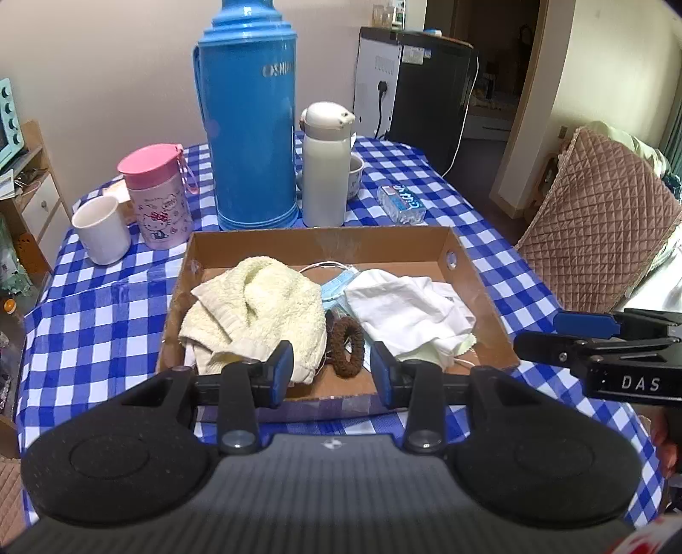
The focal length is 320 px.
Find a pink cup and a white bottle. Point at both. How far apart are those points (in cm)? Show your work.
Pink cup: at (160, 200), depth ≈ 38.5 cm
White bottle: at (326, 171), depth ≈ 41.8 cm
Difference in the image plane ≈ 23.1 cm
Depth difference = 41.8 - 38.5 = 3.3 cm
Straight-line distance = √(difference in the image plane² + depth difference²) = √(23.1² + 3.3²) = 23.3 cm
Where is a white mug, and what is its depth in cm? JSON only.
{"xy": [100, 230], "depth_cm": 35.8}
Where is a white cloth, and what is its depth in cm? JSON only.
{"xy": [405, 307], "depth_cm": 32.2}
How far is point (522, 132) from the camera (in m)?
1.648
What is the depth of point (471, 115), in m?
2.780
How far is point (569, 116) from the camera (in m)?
1.416
